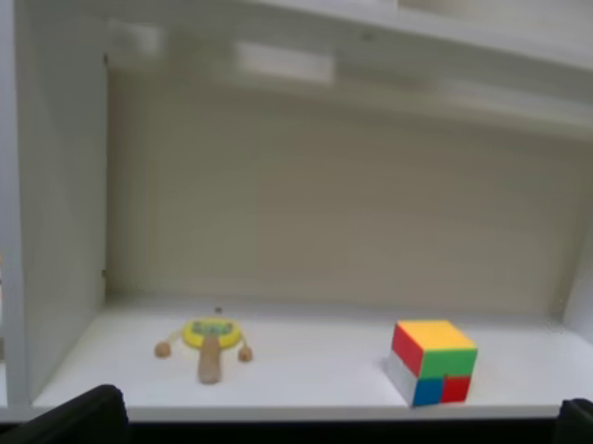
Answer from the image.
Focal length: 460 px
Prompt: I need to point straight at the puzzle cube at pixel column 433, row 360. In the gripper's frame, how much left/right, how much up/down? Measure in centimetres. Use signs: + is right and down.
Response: [6.3, 16.2]

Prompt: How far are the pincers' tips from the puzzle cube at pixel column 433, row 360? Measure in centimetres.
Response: 26.4

